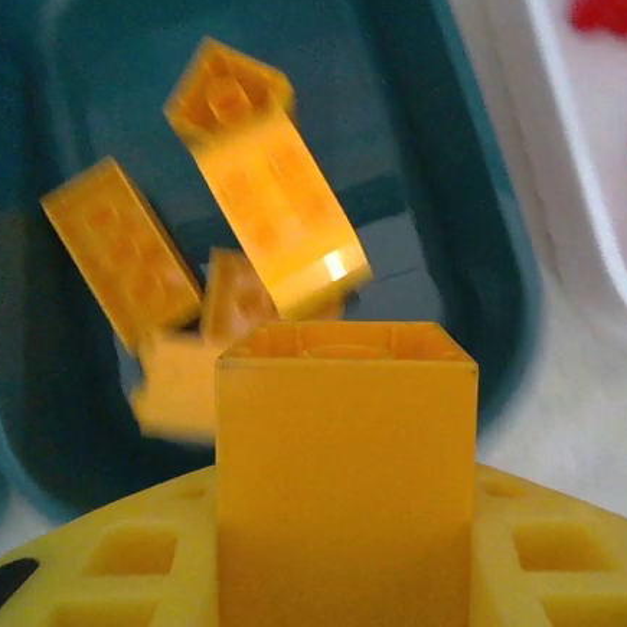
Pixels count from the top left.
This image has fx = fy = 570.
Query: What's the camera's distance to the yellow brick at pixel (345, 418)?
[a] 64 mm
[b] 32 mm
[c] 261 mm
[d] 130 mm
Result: [a] 64 mm
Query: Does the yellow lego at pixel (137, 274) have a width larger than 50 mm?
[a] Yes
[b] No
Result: [b] No
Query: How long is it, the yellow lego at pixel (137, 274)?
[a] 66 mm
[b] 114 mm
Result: [a] 66 mm
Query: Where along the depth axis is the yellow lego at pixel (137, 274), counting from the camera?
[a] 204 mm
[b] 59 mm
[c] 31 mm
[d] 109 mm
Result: [a] 204 mm
